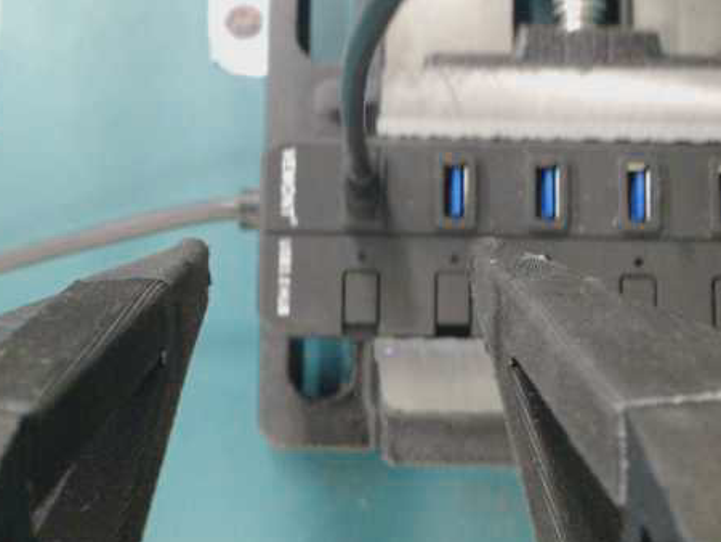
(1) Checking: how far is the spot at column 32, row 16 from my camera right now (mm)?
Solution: Around 295 mm.
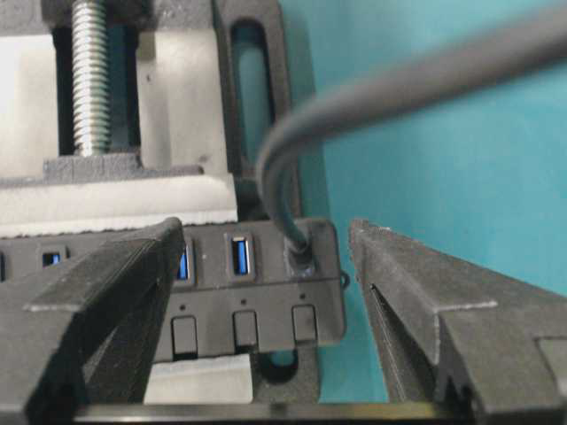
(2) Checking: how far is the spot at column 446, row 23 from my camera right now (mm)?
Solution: Around 285 mm.
